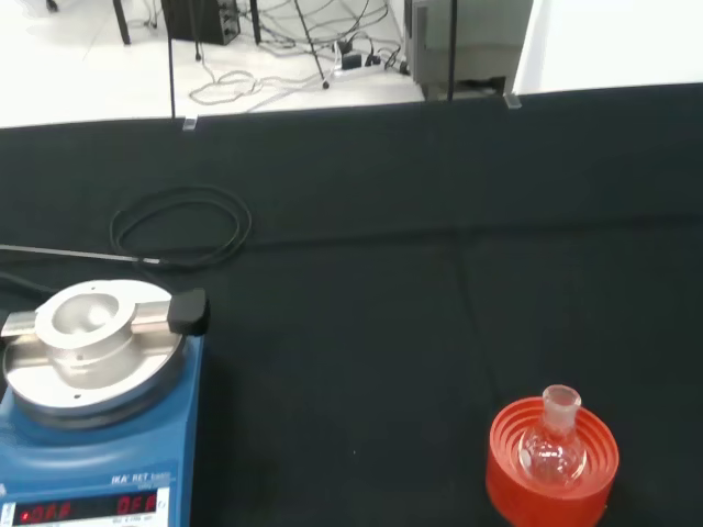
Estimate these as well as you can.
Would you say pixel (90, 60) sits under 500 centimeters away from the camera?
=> Yep.
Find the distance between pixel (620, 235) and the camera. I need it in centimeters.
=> 78.6
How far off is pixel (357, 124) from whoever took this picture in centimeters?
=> 100.7
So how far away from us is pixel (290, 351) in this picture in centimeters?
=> 66.0
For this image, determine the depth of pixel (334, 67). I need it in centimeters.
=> 279.8
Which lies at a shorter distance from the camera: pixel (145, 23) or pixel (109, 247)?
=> pixel (109, 247)
